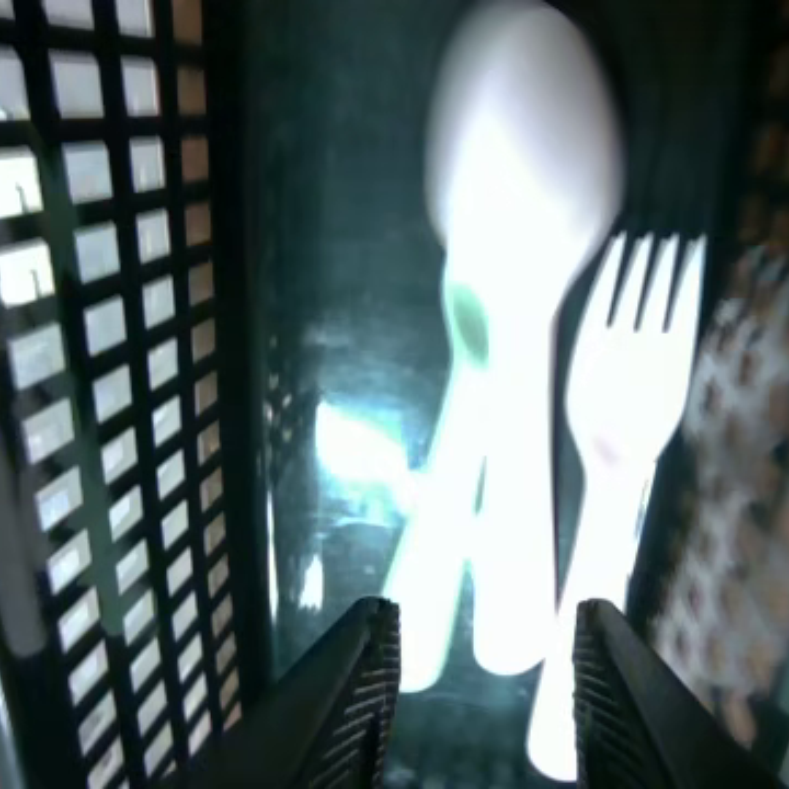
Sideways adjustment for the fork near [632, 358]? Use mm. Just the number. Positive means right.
33
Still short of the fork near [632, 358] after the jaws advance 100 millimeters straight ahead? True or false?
false
